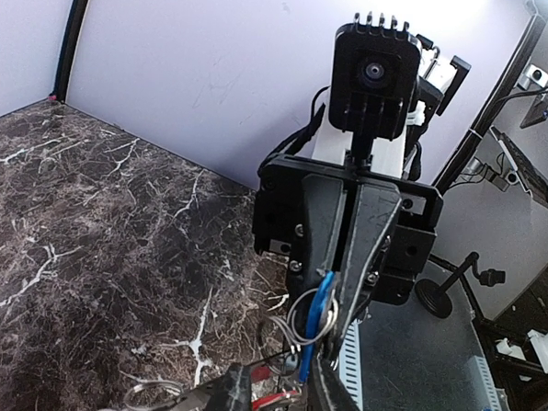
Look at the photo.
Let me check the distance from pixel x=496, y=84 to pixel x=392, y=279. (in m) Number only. 0.689
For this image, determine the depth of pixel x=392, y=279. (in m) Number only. 0.161
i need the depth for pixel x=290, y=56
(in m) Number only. 0.627
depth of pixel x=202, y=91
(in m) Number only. 0.686
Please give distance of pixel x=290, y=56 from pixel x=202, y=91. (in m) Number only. 0.215
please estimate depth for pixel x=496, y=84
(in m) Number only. 0.569
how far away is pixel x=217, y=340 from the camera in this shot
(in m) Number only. 0.366
